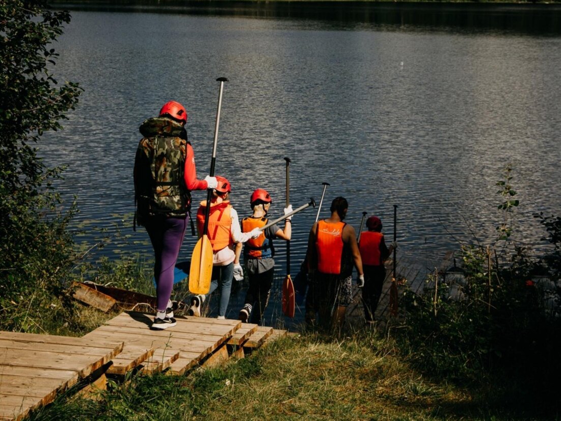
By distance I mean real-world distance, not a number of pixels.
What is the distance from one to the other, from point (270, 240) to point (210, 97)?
29.1 metres

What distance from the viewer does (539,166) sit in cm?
2510

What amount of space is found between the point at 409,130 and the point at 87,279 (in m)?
19.6

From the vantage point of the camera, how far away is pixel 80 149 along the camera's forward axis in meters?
25.8

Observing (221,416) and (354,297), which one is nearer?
(221,416)

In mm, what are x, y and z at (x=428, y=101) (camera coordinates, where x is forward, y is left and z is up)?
(38690, -6943, 5094)

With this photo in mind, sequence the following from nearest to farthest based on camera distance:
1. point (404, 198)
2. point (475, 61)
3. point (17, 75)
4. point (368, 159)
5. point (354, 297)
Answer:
point (17, 75) → point (354, 297) → point (404, 198) → point (368, 159) → point (475, 61)

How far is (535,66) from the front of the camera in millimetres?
52318

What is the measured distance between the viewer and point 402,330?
853 centimetres

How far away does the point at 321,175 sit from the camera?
76.9ft

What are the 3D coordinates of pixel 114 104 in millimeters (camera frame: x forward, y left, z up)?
(35154, 7068, 4499)

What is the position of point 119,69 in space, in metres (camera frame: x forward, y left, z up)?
(47.18, 9.20, 8.05)

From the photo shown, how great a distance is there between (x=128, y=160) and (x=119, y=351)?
1900 cm

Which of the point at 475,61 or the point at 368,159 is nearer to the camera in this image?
the point at 368,159

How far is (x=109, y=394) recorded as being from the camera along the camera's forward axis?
5851 millimetres

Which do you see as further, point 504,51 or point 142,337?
point 504,51

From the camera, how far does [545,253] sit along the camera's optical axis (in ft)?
53.8

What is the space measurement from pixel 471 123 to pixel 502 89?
1042 centimetres

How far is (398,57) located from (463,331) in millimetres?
51632

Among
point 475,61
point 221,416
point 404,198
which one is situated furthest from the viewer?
point 475,61

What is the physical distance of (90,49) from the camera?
2246 inches

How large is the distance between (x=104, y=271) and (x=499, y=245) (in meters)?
8.30

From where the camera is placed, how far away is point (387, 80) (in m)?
46.2
